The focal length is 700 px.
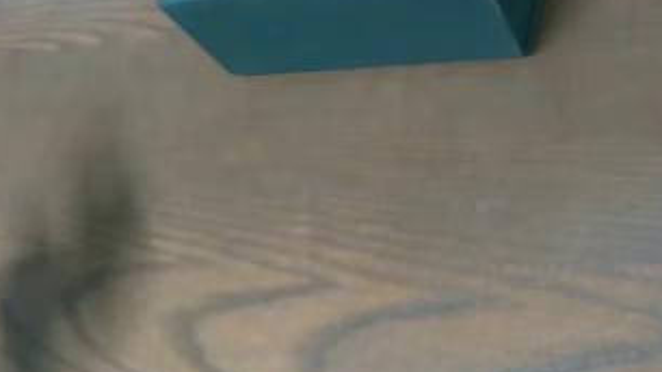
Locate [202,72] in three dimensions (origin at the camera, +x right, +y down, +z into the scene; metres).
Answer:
(-0.094, -0.082, 0.516)

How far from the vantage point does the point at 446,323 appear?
1.114 feet

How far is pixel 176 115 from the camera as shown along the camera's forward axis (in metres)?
0.51

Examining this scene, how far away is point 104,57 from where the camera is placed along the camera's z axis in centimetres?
58.9

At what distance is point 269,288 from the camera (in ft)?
1.32

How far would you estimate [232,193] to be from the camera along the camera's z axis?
449 millimetres

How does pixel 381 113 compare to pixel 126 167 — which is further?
pixel 126 167

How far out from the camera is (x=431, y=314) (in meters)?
0.35

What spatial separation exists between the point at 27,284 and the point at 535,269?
1.223ft

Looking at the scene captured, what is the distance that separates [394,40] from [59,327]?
0.30m

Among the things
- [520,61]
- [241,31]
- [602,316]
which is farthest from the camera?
[241,31]

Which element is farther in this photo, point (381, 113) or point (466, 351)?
point (381, 113)

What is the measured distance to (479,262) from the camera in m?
0.34

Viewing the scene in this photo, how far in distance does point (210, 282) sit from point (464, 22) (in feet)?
0.69

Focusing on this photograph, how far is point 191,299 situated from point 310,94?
5.87 inches

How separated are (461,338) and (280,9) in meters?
0.20

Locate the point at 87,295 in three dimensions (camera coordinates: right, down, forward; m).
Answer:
(-0.167, 0.075, 0.476)

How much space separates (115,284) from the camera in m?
0.47

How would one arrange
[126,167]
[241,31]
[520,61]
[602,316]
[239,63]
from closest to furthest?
[602,316] → [520,61] → [241,31] → [239,63] → [126,167]

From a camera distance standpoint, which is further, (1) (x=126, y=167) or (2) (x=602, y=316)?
(1) (x=126, y=167)

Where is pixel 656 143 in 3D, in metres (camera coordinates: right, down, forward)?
(0.151, -0.019, 0.327)

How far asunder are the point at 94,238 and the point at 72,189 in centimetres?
5.9

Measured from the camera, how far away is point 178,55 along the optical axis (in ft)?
1.77
